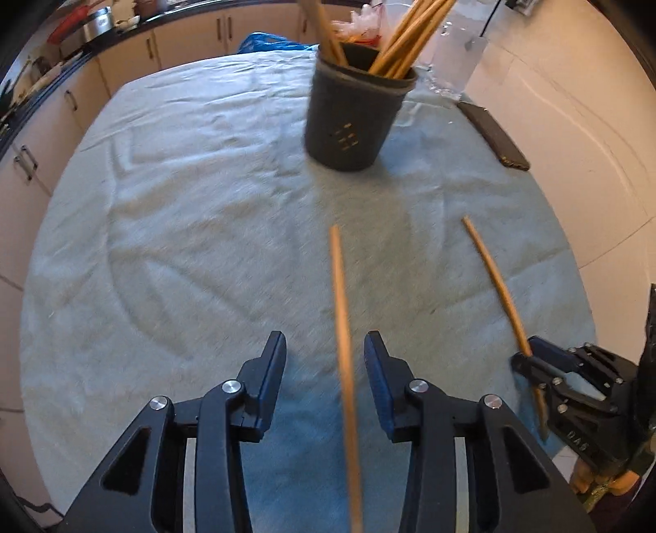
What's the z-distance of the surface at (518, 253) from the camera? Reply in plain English.
21.2 cm or so.

What's the z-distance of the surface at (402, 247) from the camera? Reply in plain English.
19.1 cm or so.

What's the z-distance of the surface at (193, 136) from the camera? Reply in plain English.
21.3 cm or so.

What's the z-distance of the surface at (159, 160) from the camera? Reply in plain English.
19.6 cm or so.

What's the z-distance of the surface at (253, 181) from the camera? Reply in plain English.
19.7 cm or so.

What's the z-distance of the surface at (376, 180) from the camera? Reply in plain English.
21.6 cm or so.

